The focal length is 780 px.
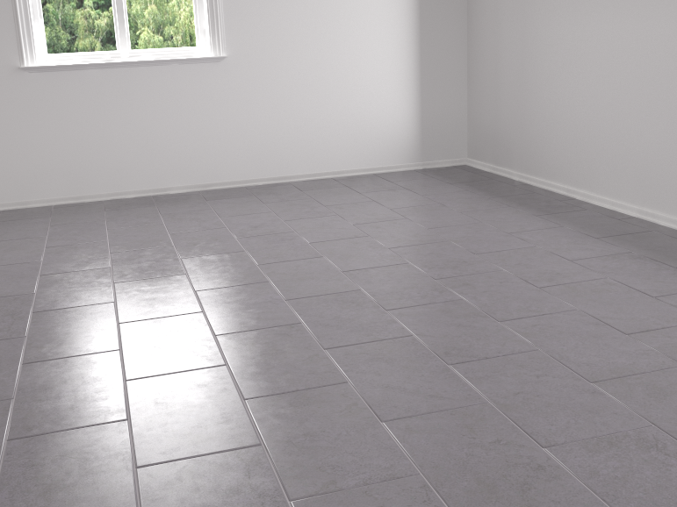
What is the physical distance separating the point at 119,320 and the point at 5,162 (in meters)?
2.43

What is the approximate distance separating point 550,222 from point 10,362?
102 inches

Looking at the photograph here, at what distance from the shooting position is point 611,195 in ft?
13.5

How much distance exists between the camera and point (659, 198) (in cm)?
376

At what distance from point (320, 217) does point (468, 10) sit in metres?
2.11

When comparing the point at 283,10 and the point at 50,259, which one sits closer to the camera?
the point at 50,259

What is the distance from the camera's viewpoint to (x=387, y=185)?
499 centimetres

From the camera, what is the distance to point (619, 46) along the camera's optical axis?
389 cm

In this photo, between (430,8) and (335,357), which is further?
(430,8)

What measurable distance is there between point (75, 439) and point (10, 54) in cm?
334

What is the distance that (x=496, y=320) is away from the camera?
2633 mm

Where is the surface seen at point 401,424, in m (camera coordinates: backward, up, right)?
(-1.96, -0.43, 0.16)

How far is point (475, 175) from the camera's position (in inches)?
204

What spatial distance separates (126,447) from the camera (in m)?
1.90

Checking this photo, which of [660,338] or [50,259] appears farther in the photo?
[50,259]

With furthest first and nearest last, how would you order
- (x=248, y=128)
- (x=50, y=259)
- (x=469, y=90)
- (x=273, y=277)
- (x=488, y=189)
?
(x=469, y=90) > (x=248, y=128) > (x=488, y=189) > (x=50, y=259) > (x=273, y=277)

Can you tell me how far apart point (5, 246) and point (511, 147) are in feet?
10.1

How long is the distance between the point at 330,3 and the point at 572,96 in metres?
1.71

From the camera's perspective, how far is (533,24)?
4.59m

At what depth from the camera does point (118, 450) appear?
1.89 metres

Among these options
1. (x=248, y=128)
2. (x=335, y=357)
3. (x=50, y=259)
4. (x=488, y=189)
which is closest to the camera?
(x=335, y=357)

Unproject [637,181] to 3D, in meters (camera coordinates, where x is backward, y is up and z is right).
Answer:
(-3.90, 0.36, 1.48)

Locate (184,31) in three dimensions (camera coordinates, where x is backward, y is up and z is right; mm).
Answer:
(-5010, 1454, -1004)
